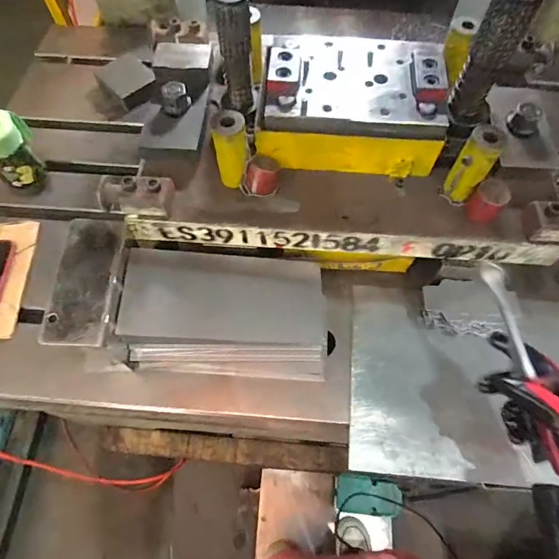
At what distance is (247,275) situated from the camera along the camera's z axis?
1.873 feet

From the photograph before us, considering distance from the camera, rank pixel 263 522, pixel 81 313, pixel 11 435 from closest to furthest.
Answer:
1. pixel 81 313
2. pixel 263 522
3. pixel 11 435

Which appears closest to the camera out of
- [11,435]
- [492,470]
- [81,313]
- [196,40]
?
[81,313]

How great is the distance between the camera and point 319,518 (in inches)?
47.93

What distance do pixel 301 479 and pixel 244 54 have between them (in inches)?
46.09

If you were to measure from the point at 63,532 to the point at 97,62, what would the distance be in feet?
4.692

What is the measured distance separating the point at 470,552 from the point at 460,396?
1.063 metres

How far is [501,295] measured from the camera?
1.463 ft

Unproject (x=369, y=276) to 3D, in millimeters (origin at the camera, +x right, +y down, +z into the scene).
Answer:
(139, -4, 626)

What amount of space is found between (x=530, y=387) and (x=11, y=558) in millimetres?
1622

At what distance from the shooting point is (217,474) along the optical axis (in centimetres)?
131.3

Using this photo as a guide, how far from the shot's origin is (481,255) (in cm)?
54.2

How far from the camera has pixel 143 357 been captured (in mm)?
553

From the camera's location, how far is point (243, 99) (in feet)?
1.822

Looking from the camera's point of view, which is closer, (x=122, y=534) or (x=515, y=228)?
(x=515, y=228)

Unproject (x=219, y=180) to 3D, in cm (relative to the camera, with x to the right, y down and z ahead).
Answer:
(-8.2, -13.4, 55.4)

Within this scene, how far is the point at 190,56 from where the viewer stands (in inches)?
23.54

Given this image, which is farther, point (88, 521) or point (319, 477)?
point (88, 521)

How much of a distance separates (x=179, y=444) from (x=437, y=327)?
0.938 m

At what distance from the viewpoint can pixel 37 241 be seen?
65.7cm

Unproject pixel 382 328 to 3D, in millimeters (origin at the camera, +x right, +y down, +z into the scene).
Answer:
(154, 73, 610)

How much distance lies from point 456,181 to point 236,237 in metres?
0.288

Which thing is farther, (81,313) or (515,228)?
(515,228)
